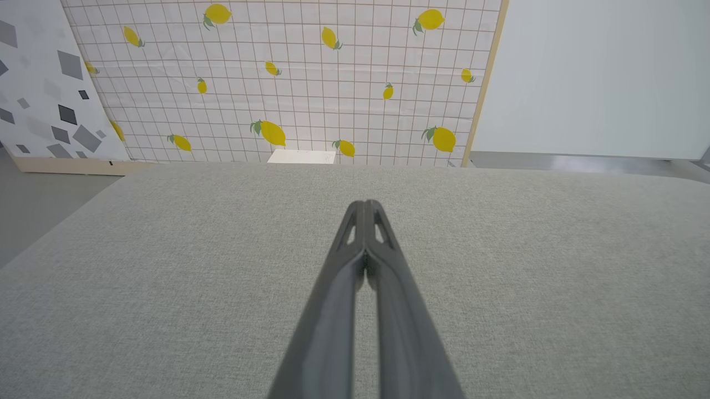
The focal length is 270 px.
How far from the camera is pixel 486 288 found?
0.789 feet

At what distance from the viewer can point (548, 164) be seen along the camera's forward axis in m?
1.12

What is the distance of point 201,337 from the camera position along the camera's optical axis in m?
0.20

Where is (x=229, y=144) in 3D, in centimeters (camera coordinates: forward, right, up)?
(96.6, -44.8, 15.6)

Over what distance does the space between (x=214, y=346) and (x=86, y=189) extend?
1233 millimetres

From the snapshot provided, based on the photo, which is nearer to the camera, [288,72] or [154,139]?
[288,72]

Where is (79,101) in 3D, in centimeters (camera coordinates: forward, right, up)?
(88.4, -94.8, 29.8)

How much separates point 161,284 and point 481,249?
314 mm

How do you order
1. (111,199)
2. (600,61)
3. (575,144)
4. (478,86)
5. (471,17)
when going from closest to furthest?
1. (111,199)
2. (471,17)
3. (478,86)
4. (600,61)
5. (575,144)

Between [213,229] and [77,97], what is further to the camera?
[77,97]

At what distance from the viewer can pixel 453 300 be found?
0.23 m

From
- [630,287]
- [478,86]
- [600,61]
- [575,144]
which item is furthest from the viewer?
[575,144]

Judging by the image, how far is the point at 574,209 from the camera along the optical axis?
34.4 cm

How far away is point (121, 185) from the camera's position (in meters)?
0.41

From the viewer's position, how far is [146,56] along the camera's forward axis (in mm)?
799

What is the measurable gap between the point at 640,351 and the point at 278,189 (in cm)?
39.8

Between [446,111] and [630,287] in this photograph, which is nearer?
[630,287]

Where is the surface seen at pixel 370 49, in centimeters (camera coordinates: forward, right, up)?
(77.4, 4.7, 40.3)

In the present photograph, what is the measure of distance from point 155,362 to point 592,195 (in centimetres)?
53.8

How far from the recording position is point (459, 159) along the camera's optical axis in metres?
0.95

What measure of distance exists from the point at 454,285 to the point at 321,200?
0.19m

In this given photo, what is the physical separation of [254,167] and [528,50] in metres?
0.97

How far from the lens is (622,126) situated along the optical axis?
102.1cm
